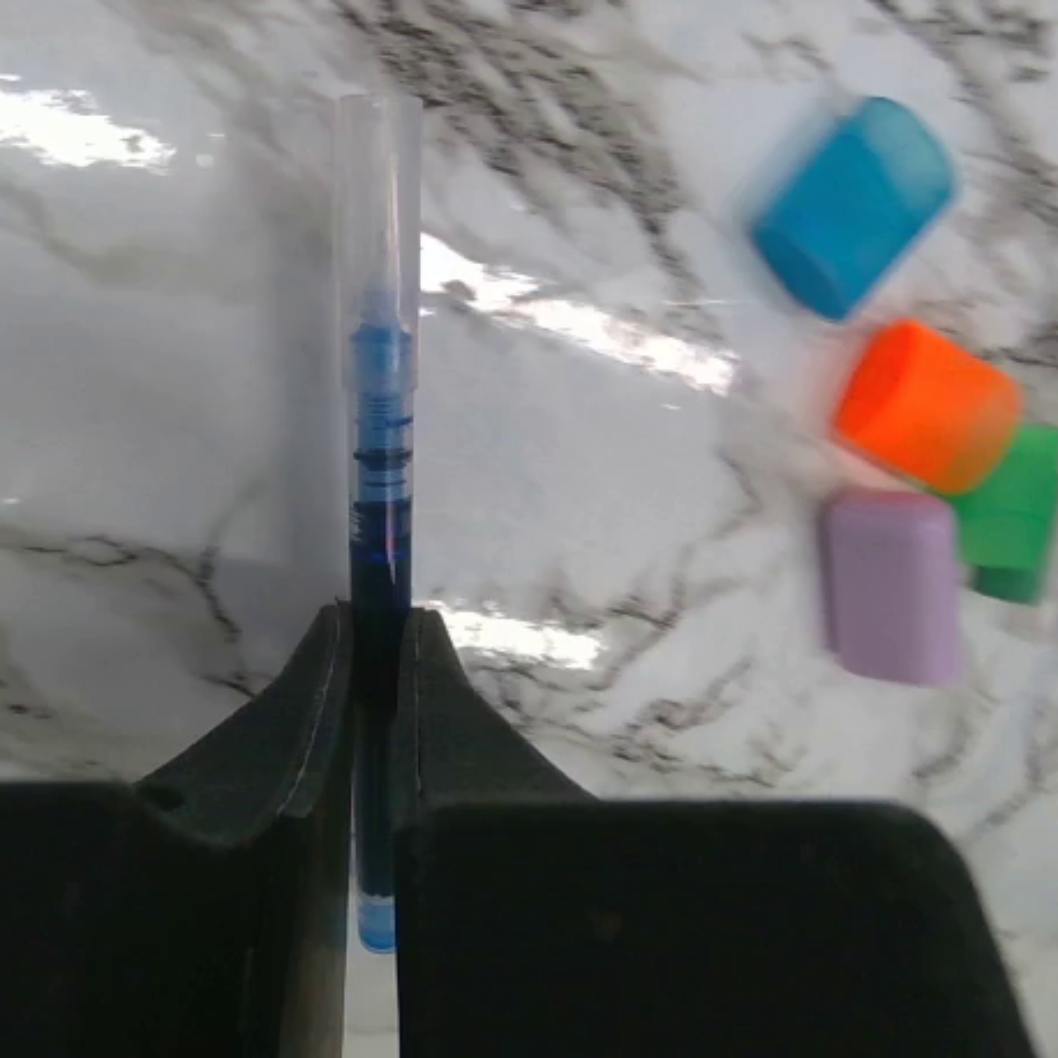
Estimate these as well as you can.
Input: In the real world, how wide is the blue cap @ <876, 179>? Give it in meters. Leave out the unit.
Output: 0.024
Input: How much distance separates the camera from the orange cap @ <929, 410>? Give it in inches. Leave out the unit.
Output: 6.9
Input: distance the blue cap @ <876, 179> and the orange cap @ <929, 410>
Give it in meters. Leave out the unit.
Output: 0.046
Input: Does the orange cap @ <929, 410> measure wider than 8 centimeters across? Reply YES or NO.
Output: NO.
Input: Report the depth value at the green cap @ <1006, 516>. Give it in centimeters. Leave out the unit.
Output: 19.1
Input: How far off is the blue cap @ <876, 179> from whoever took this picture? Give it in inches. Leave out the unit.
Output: 6.2
